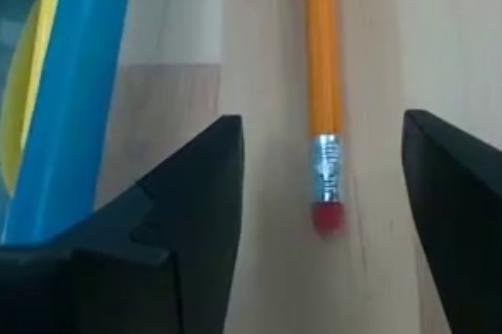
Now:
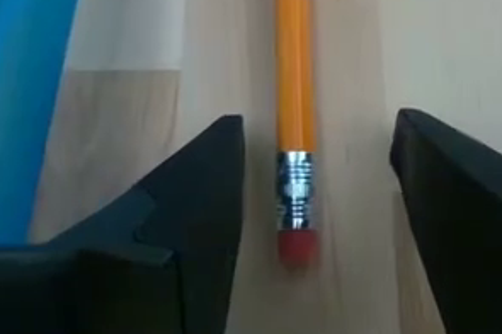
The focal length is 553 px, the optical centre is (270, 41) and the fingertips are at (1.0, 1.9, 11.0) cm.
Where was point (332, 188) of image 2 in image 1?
[357, 167]
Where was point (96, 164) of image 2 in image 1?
[147, 148]
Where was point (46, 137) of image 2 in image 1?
[105, 126]
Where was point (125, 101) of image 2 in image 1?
[172, 92]
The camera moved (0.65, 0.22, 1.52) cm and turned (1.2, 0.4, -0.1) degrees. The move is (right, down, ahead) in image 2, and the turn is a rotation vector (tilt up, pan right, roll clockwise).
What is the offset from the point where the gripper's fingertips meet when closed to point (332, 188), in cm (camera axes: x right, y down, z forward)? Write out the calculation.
Same point in image 1: (357, 167)
Lens distortion: small
Corrected for the turn = (357, 167) rotated by (-1.2, -0.4, 0.1) degrees = (353, 179)
Disparity in x = 353 - 332 = 21 px
Pixels from centre = 353 - 270 = 83 px
Depth = (focal length * move right - pixels from centre * move ahead) / disparity = (553 * 0.65 - 83 * 1.52) / 21 = (359.45 - 126.16) / 21 = 233.29 / 21 = 11.1 cm
Right of the camera = (x - centre x) * depth / focal length = (332 - 270) * 11.1 / 553 = 1.2 cm
Down from the camera = (y - centre y) * depth / focal length = (188 - 41) * 11.1 / 553 = 3.0 cm
Offset = (right, down, depth) - fingertips = (1.2, 3.0, 11.1) - (1.0, 1.9, 11.0) = (0.2, 1.1, 0.1) cm
If I closed now, would that point be between the fingertips? maybe
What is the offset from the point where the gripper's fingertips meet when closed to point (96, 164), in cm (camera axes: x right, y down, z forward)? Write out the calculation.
Same point in image 1: (147, 148)
Lens distortion: small
Corrected for the turn = (147, 148) rotated by (-1.2, -0.4, 0.1) degrees = (142, 160)
Disparity in x = 142 - 96 = 46 px
Pixels from centre = 142 - 270 = -128 px
Depth = (focal length * move right - pixels from centre * move ahead) / disparity = (553 * 0.65 - (-128) * 1.52) / 46 = (359.45 - (-194.56)) / 46 = 554.01 / 46 = 12.0 cm
Right of the camera = (x - centre x) * depth / focal length = (96 - 270) * 12.0 / 553 = -3.8 cm
Down from the camera = (y - centre y) * depth / focal length = (164 - 41) * 12.0 / 553 = 2.7 cm
Offset = (right, down, depth) - fingertips = (-3.8, 2.7, 12.0) - (1.0, 1.9, 11.0) = (-4.8, 0.8, 1.0) cm
If I closed now, would that point be between the fingertips? maybe
